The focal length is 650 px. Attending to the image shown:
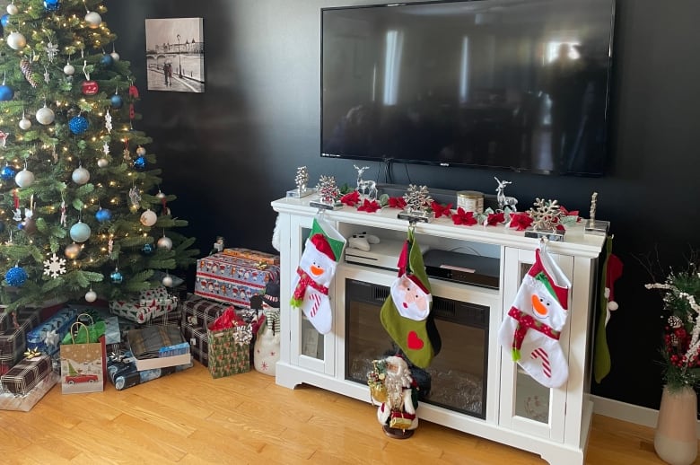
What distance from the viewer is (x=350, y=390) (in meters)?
2.94

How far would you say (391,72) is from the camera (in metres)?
2.94

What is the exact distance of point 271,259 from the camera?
137 inches

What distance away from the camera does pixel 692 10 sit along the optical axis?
2416 mm

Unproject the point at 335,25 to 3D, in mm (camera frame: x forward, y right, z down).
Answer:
(3066, -69, -969)

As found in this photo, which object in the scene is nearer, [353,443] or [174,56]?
[353,443]

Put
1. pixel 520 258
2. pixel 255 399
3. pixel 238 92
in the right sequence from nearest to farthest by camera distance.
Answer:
pixel 520 258
pixel 255 399
pixel 238 92

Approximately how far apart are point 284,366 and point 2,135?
1.71 metres

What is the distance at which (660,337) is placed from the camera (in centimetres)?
271

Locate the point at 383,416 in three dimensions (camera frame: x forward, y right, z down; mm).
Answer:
(2713, 139, 764)

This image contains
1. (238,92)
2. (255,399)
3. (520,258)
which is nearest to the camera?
(520,258)

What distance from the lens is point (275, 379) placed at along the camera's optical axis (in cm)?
320

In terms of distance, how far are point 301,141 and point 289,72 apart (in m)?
0.37

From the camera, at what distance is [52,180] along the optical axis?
3102 mm

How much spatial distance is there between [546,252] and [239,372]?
5.46 ft

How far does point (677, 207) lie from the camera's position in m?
2.57

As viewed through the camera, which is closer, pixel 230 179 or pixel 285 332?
pixel 285 332

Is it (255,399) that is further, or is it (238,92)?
(238,92)

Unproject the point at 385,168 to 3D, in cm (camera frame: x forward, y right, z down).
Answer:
(319, 17, -31)

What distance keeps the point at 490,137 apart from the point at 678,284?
92 centimetres

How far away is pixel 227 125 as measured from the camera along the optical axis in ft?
12.2

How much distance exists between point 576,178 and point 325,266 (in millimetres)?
1117

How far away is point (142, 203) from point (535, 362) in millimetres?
2102
